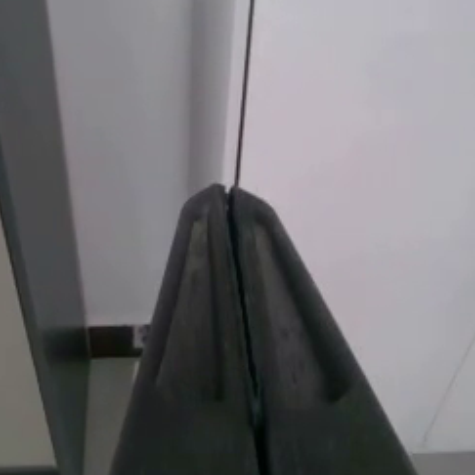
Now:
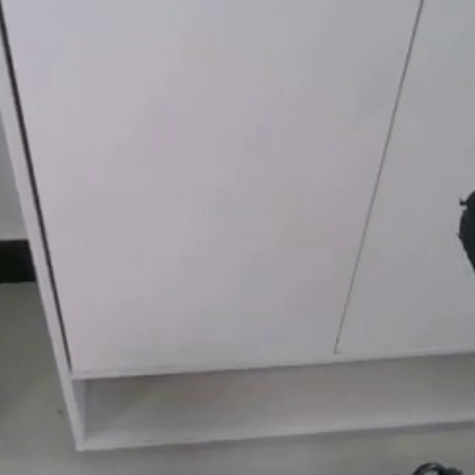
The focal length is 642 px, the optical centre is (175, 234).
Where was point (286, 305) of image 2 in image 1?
[390, 415]
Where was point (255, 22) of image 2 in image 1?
[404, 244]
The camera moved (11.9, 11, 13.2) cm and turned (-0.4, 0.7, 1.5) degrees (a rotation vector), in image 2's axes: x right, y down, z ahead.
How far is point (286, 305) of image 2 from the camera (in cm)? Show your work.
Same point in image 1: (390, 415)
Lens distortion: small
Without the rotation = (390, 415) rotated by (0.4, -0.7, -1.5) degrees = (385, 404)
Shift in x = 385 - 286 = 99 px
Pixels from centre = 385 - 175 = 210 px
Depth = (focal length * move right - pixels from centre * move ahead) / shift = (642 * 11.9 - 210 * 13.2) / 99 = (7639.8 - 2772) / 99 = 4867.8 / 99 = 49.2 cm
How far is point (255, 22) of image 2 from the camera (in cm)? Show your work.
Same point in image 1: (404, 244)
Lens distortion: small
Without the rotation = (404, 244) rotated by (0.4, -0.7, -1.5) degrees = (395, 234)
Shift in y = 234 - 22 = 212 px
Pixels from centre = 234 - 234 = 0 px
Depth = (focal length * move down - pixels from centre * move ahead) / shift = (642 * 11 - 0 * 13.2) / 212 = (7062 - 0) / 212 = 7062 / 212 = 33.3 cm
